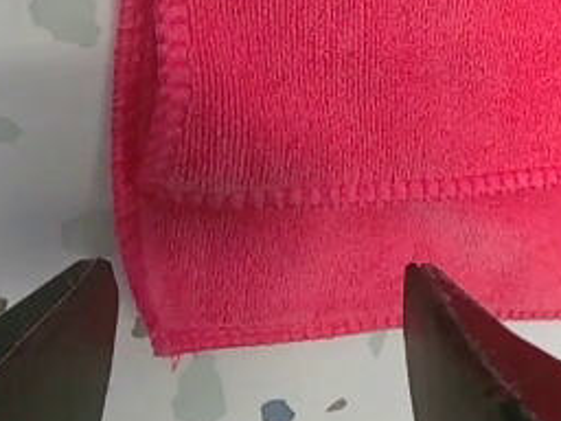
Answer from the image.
Q: In this picture, how far from the camera is the spot at pixel (498, 395)? Use a full sentence.
A: In camera coordinates, the spot at pixel (498, 395) has a depth of 8.9 cm.
Q: In this picture, how far from the camera is the spot at pixel (7, 222)? Use a full sentence.
A: In camera coordinates, the spot at pixel (7, 222) has a depth of 16.8 cm.
Q: In this picture, how far from the camera is the spot at pixel (415, 378)? Use a full sentence.
A: In camera coordinates, the spot at pixel (415, 378) has a depth of 13.9 cm.
Q: In this picture, how far from the camera is the spot at pixel (172, 387)? Use a full sentence.
A: In camera coordinates, the spot at pixel (172, 387) has a depth of 19.7 cm.
Q: In this picture, how far from the camera is the spot at pixel (316, 248)? Use a full sentence.
A: In camera coordinates, the spot at pixel (316, 248) has a depth of 19.0 cm.
Q: In this picture, how far from the camera is the spot at pixel (167, 367)? Use a full sentence.
A: In camera coordinates, the spot at pixel (167, 367) has a depth of 19.4 cm.
Q: How far back from the lens is the spot at pixel (419, 7)? Use a full sentence.
A: The picture puts the spot at pixel (419, 7) at a depth of 17.3 cm.
Q: Estimate how far the spot at pixel (167, 367) lies from the spot at pixel (7, 222) in the physical scene. Use a full sentence.
A: The estimated distance from the spot at pixel (167, 367) to the spot at pixel (7, 222) is 5.0 cm.
